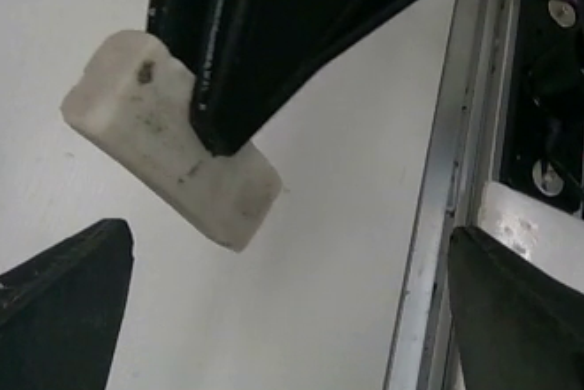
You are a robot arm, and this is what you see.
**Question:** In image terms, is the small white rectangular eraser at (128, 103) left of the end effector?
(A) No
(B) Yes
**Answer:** B

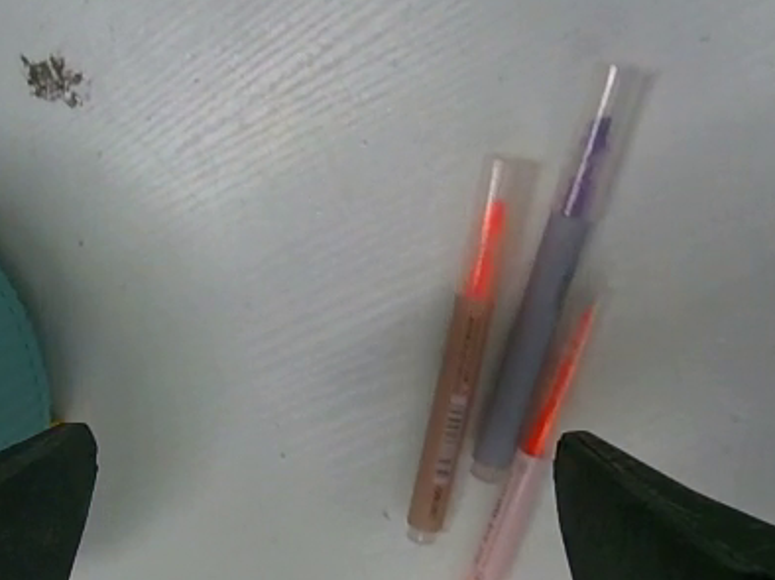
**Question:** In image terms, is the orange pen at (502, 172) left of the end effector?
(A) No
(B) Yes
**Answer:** A

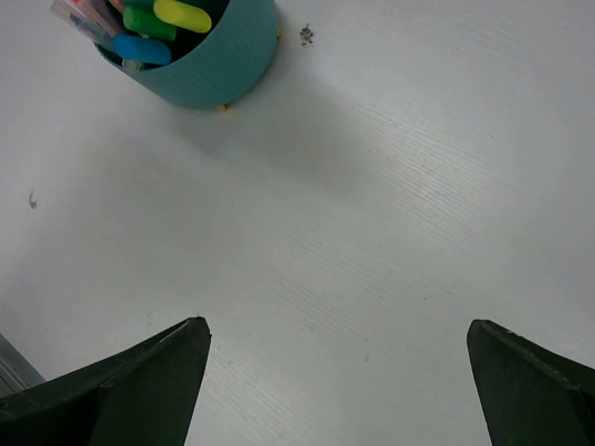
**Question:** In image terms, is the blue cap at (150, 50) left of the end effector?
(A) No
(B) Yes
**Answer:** B

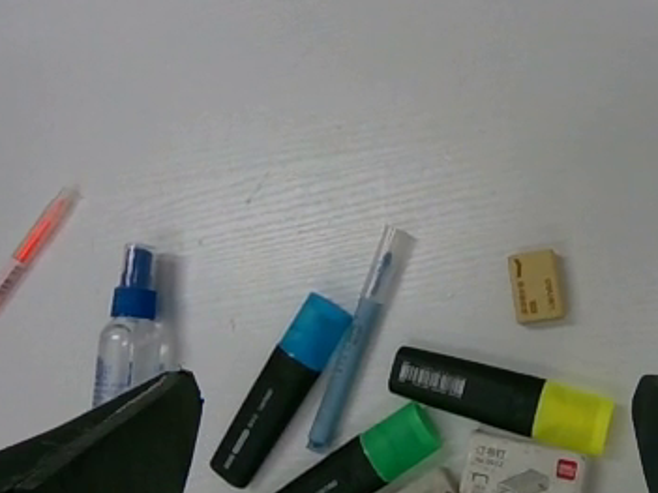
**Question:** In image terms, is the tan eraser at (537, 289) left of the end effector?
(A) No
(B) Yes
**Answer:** A

